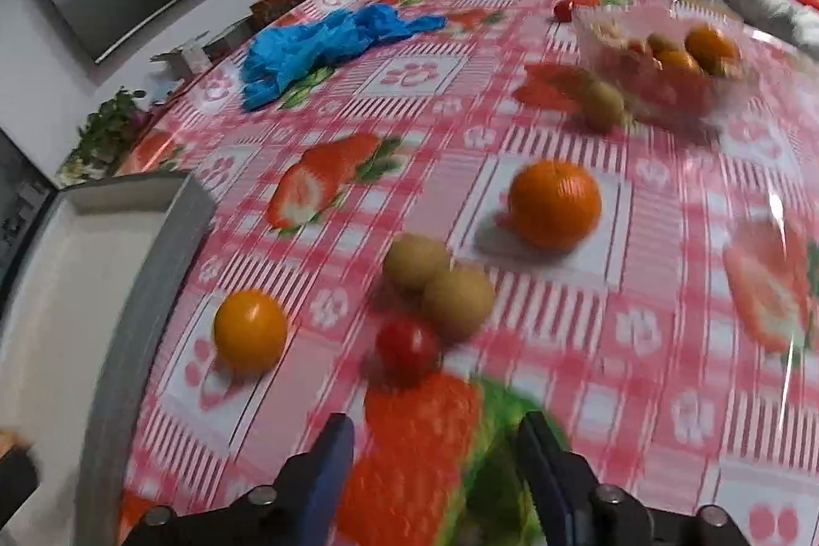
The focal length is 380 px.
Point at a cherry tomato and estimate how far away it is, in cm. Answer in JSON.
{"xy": [407, 346], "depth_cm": 12.8}
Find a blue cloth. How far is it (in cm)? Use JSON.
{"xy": [281, 56], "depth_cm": 28.9}
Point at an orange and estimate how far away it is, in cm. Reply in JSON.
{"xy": [251, 321], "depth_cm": 13.6}
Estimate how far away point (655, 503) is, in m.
0.103
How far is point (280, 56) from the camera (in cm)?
28.9
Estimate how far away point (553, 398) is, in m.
0.127
